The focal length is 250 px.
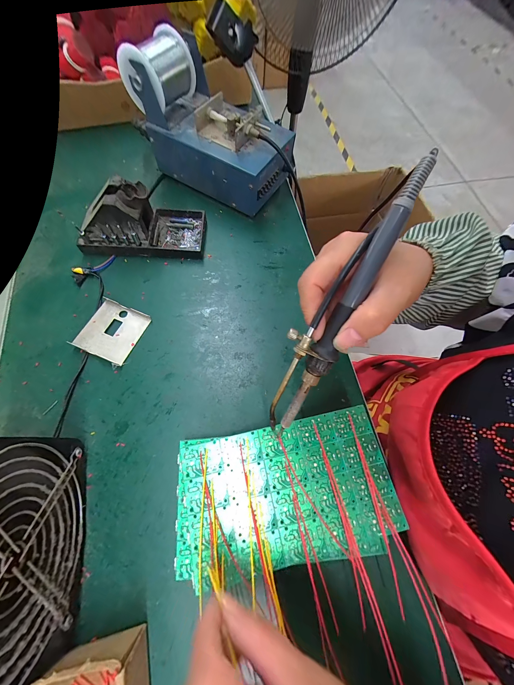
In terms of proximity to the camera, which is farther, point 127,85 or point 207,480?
point 127,85

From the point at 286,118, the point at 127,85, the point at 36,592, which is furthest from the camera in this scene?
the point at 286,118

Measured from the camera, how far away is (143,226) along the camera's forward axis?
321 millimetres

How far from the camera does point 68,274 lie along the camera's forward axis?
13.14 inches

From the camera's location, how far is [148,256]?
0.345 meters

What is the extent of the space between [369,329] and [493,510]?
158 millimetres

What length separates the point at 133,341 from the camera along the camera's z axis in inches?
11.68

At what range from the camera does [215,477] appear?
211 millimetres

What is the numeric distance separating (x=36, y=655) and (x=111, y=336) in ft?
0.830

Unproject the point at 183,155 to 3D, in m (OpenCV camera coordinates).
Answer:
(-0.107, -0.274, 0.359)

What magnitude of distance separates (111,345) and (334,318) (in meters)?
0.257

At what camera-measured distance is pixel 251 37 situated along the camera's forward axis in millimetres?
317

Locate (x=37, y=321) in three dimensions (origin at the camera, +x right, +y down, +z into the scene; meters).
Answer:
(-0.271, -0.025, 0.303)

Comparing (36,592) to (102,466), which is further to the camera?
(102,466)

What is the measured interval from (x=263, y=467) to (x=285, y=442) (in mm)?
29

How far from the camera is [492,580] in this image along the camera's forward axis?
0.153m

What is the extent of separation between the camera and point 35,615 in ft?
0.545

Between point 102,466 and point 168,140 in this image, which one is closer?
point 102,466

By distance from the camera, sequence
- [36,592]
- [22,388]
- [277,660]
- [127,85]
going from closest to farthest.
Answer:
[277,660] < [36,592] < [22,388] < [127,85]

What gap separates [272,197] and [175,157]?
0.159 m

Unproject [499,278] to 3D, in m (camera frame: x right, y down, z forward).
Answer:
(0.229, -0.061, 0.232)

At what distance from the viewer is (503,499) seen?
0.169 meters

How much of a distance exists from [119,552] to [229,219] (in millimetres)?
424
